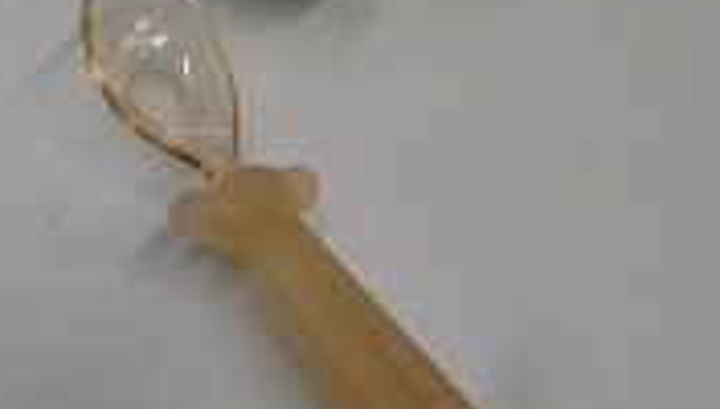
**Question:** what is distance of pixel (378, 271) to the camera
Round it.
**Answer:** Roughly 16 cm

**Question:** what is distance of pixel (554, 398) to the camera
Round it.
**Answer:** Roughly 15 cm

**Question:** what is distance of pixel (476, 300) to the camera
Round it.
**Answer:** Roughly 16 cm

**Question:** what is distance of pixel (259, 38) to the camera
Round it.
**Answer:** Roughly 19 cm

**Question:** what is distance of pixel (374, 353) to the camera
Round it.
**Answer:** Roughly 13 cm

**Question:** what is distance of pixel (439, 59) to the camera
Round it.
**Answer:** Roughly 20 cm

